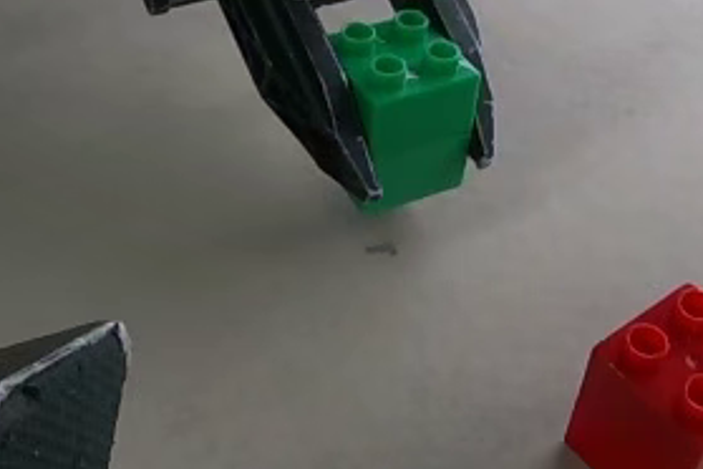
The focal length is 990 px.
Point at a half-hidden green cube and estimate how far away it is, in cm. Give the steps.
Position in the image: (417, 86)
Endpoints: (399, 14), (430, 196)
Apparent size = √((430 - 399)² + (196 - 14)²) = 185 px
Actual size ≈ 4.5 cm
Depth = focal length × actual size / apparent size = 990 × 4.5 / 185 = 24.1 cm
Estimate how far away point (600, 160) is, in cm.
28.2
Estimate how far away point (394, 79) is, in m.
0.225
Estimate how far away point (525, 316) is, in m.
0.245
